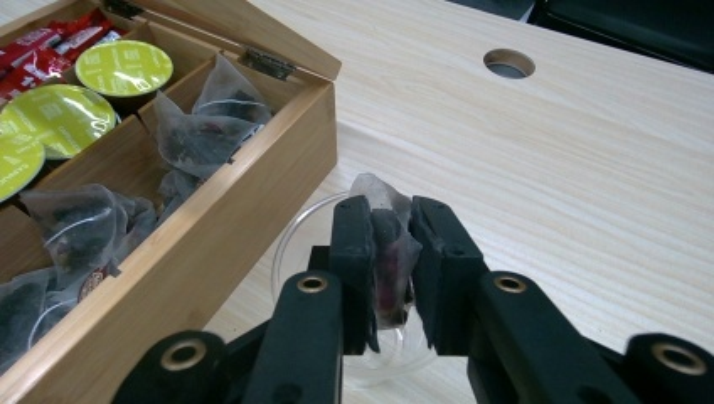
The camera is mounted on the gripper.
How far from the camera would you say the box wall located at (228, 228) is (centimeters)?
18.7
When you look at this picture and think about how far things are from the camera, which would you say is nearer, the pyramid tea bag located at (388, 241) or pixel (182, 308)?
pyramid tea bag located at (388, 241)
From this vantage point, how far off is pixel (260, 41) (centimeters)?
16.6
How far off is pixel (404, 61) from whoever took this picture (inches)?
14.1
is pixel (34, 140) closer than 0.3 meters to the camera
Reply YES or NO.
YES
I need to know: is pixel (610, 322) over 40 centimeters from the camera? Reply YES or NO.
NO
